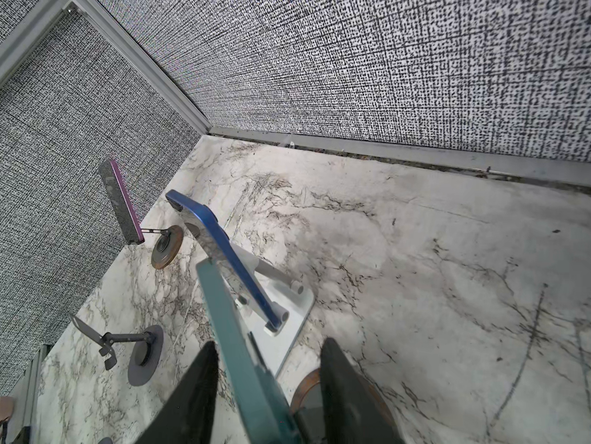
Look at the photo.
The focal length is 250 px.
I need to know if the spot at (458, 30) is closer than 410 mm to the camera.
Yes.
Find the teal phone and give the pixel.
(233, 337)
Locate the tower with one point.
I can't spot any tower.
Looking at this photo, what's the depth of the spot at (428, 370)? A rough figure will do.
212 mm from the camera.
